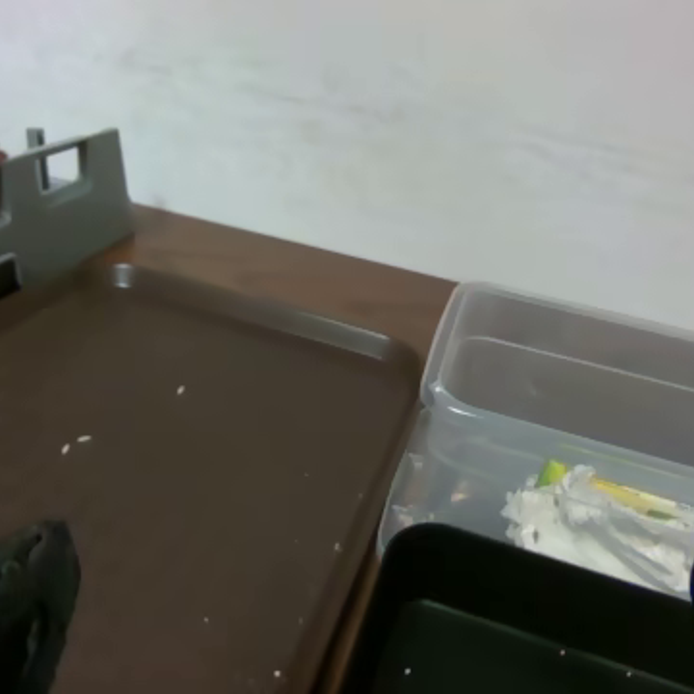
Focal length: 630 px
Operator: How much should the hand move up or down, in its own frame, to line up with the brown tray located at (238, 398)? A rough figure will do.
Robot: down: 0.12 m
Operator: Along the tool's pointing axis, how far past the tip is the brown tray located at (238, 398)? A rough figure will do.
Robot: 0.28 m
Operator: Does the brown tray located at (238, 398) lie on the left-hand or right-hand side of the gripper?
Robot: left
